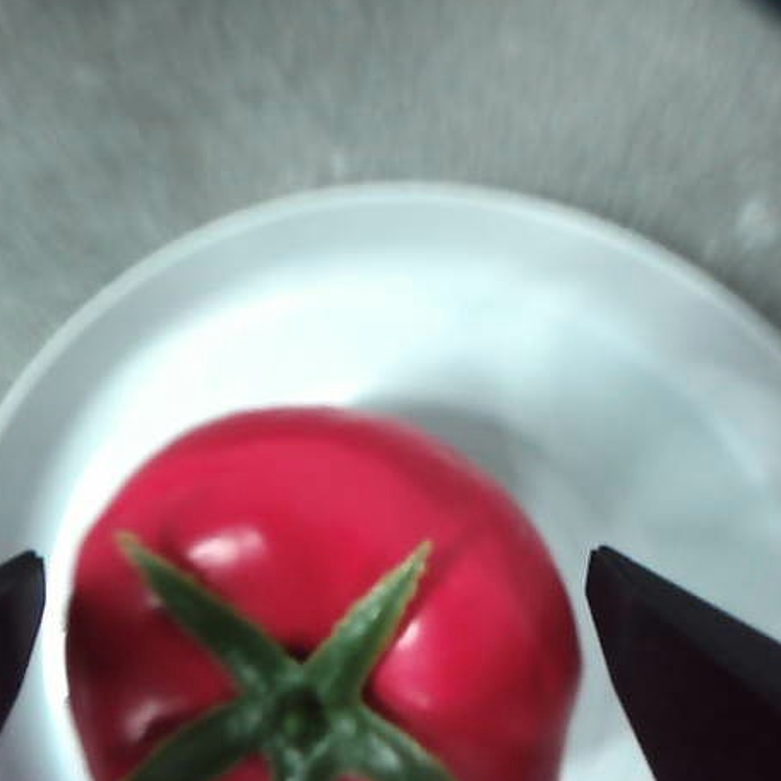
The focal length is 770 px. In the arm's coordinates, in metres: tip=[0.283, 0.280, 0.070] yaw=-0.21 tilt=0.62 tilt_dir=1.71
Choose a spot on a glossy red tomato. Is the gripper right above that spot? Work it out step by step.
Glossy red tomato: pixel (321, 579)
Where the gripper would land: (322, 573)
Gap right in the image ≈ 0.005 m
Gap up in the image ≈ 0.000 m
Image right, in the arm's axes = (cos(yaw), sin(yaw)) = (cos(-0.21), sin(-0.21)) = (0.978, -0.208)
Image up, in the arm's axes = (-sin(yaw), cos(yaw)) = (0.208, 0.978)
Move = gap right × image right + gap up × image up = 0.005 × (0.978, -0.208) + 0.000 × (0.208, 0.978) = (0.005, -0.001) m
Target = tip + move = (0.283, 0.280) + (0.005, -0.001) = (0.288, 0.279) m
Length of the move = √(0.005² + (-0.001)²) = 0.005 m
Lined up (within 0.02 m)? 0.005 < 0.02, so yes
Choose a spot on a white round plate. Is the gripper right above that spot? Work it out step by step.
White round plate: pixel (441, 307)
Where the gripper would land: (322, 573)
Gap right in the image ≈ 0.017 m
Gap up in the image ≈ 0.054 m
Image right, in the arm's axes = (cos(yaw), sin(yaw)) = (cos(-0.21), sin(-0.21)) = (0.978, -0.208)
Image up, in the arm's axes = (-sin(yaw), cos(yaw)) = (0.208, 0.978)
Move = gap right × image right + gap up × image up = 0.017 × (0.978, -0.208) + 0.054 × (0.208, 0.978) = (0.028, 0.049) m
Target = tip + move = (0.283, 0.280) + (0.028, 0.049) = (0.311, 0.329) m
Length of the move = √(0.028² + 0.049²) = 0.056 m
Lined up (within 0.02 m)? 0.056 ≥ 0.02, so no
